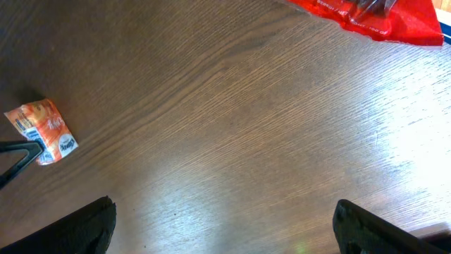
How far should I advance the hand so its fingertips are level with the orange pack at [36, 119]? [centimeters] It's 17.9 centimeters.
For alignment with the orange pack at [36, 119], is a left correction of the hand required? Yes.
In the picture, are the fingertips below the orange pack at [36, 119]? Yes.
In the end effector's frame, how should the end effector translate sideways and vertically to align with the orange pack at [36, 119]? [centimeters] Shift 22.7 centimeters left and 3.5 centimeters down.
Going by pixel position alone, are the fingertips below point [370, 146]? Yes.
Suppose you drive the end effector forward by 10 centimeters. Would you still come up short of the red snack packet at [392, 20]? No.
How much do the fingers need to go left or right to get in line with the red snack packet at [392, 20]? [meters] Something like 0.103 meters right.
